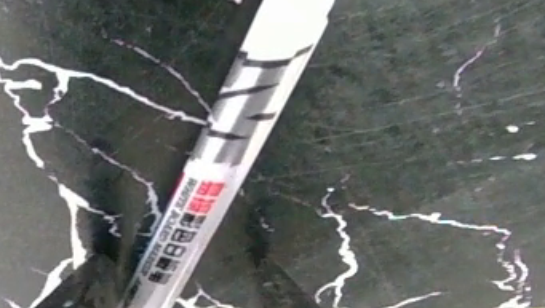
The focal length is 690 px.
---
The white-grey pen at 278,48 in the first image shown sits 106 mm from the camera.
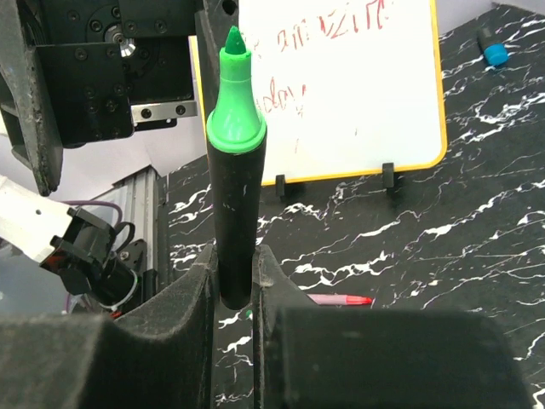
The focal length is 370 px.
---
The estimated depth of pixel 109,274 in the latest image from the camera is 486 mm.
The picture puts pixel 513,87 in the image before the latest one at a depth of 124 mm.
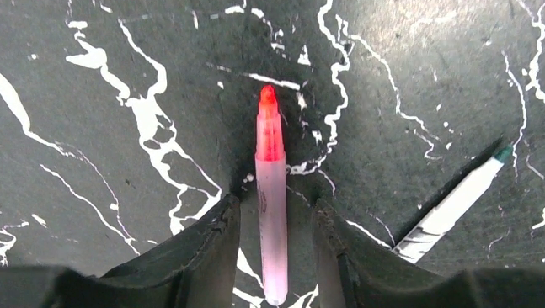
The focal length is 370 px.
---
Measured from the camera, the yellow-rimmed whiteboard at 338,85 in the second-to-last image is 481 mm away.
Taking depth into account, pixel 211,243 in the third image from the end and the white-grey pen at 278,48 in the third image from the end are 53 mm apart.
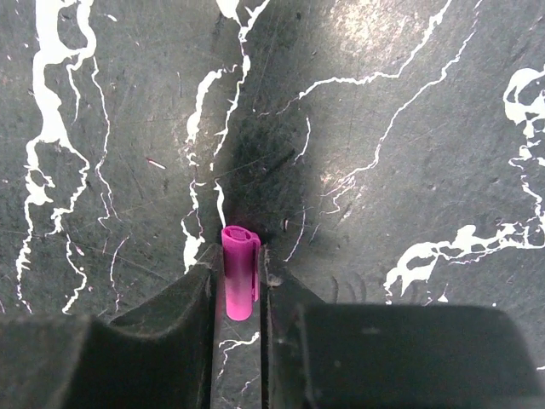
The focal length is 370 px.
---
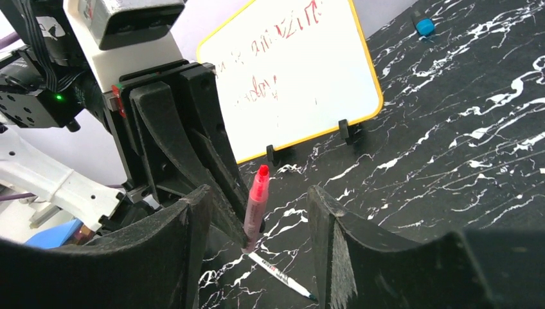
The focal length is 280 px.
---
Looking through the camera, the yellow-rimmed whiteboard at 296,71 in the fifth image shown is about 478 mm away.
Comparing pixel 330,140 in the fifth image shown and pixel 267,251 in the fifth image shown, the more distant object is pixel 330,140 in the fifth image shown.
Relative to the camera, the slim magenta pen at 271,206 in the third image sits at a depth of 137 mm.
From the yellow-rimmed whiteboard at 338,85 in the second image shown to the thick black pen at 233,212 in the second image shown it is 413 mm.
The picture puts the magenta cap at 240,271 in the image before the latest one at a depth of 142 mm.
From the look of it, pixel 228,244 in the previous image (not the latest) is 139 mm from the camera.
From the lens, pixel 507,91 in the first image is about 124 mm away.
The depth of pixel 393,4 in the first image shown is 110 mm.
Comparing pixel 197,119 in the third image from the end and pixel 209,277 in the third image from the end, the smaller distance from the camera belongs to pixel 209,277 in the third image from the end.
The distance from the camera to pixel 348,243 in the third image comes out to 92 mm.
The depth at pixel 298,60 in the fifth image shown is 471 mm.
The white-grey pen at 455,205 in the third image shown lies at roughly 138 mm from the camera.
